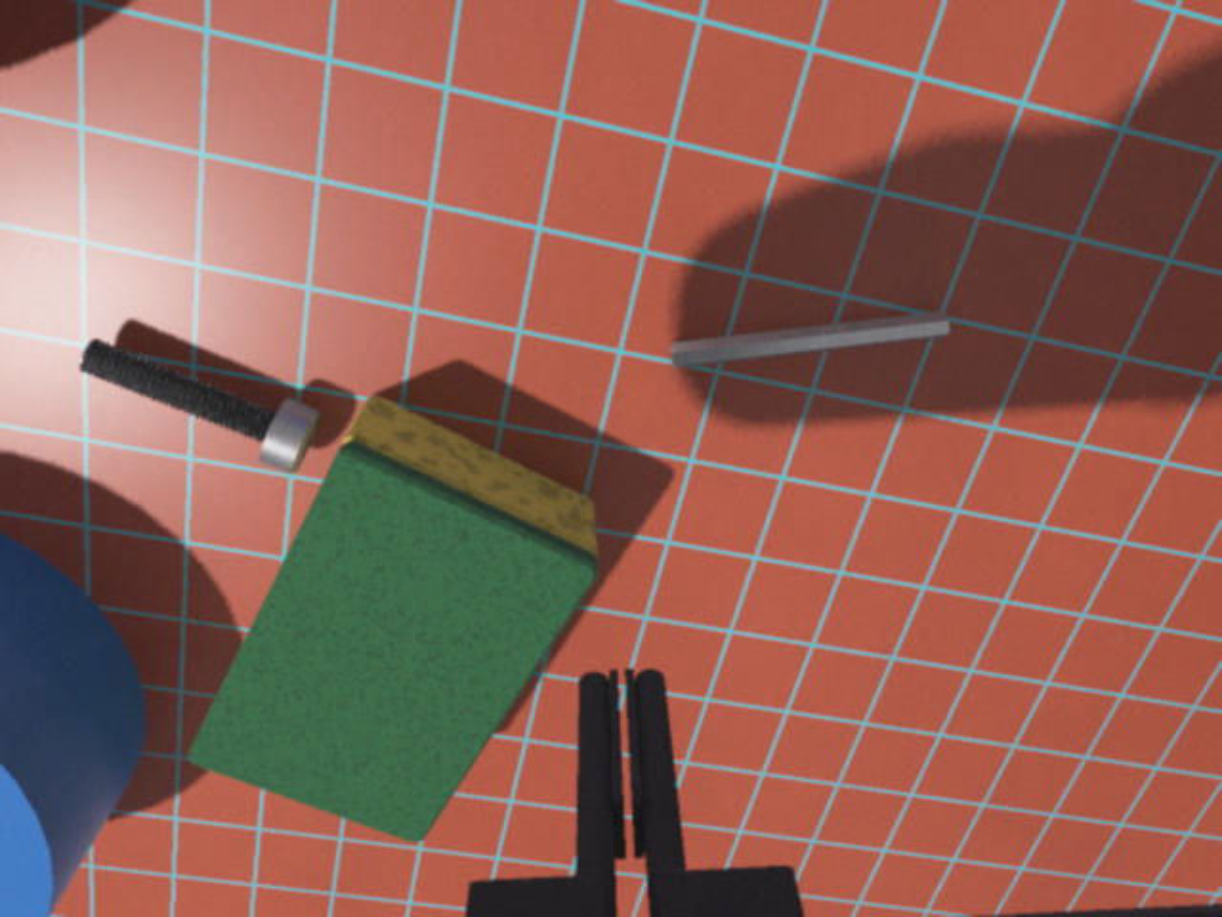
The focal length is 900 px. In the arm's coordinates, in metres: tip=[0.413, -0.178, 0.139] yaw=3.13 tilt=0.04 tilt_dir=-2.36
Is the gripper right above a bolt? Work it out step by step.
Bolt: at (209, 404)
Going straight down, the gripper lands at: (600, 454)
Gap right in the image ≈ -0.082 m
Gap up in the image ≈ 0.022 m
Image right, in the arm's axes = (cos(yaw), sin(yaw)) = (cos(3.13), sin(3.13)) = (-1.000, 0.012)
Image up, in the arm's axes = (-sin(yaw), cos(yaw)) = (-0.012, -1.000)
Move = gap right × image right + gap up × image up = -0.082 × (-1.000, 0.012) + 0.022 × (-0.012, -1.000) = (0.082, -0.023) m
New position = tip + move = (0.413, -0.178) + (0.082, -0.023) = (0.495, -0.201) m
Distance to move = √(0.082² + (-0.023)²) = 0.085 m
Lined up (within 0.02 m)? 0.085 ≥ 0.02, so no
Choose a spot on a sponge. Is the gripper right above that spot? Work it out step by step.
Sponge: at (400, 625)
Going straight down, the gripper lands at: (600, 454)
Gap right in the image ≈ -0.045 m
Gap up in the image ≈ -0.023 m
Image right, in the arm's axes = (cos(yaw), sin(yaw)) = (cos(3.13), sin(3.13)) = (-1.000, 0.012)
Image up, in the arm's axes = (-sin(yaw), cos(yaw)) = (-0.012, -1.000)
Move = gap right × image right + gap up × image up = -0.045 × (-1.000, 0.012) + (-0.023) × (-0.012, -1.000) = (0.045, 0.022) m
New position = tip + move = (0.413, -0.178) + (0.045, 0.022) = (0.458, -0.156) m
Distance to move = √(0.045² + 0.022²) = 0.050 m
Lined up (within 0.02 m)? 0.050 ≥ 0.02, so no
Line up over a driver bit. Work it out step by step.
Driver bit: at (810, 339)
Going straight down, the gripper lands at: (600, 454)
Gap right in the image ≈ 0.047 m
Gap up in the image ≈ 0.027 m
Image right, in the arm's axes = (cos(yaw), sin(yaw)) = (cos(3.13), sin(3.13)) = (-1.000, 0.012)
Image up, in the arm's axes = (-sin(yaw), cos(yaw)) = (-0.012, -1.000)
Move = gap right × image right + gap up × image up = 0.047 × (-1.000, 0.012) + 0.027 × (-0.012, -1.000) = (-0.047, -0.026) m
New position = tip + move = (0.413, -0.178) + (-0.047, -0.026) = (0.366, -0.204) m
Distance to move = √((-0.047)² + (-0.026)²) = 0.054 m
Lined up before the move (within 0.02 m)? 0.054 ≥ 0.02, so no
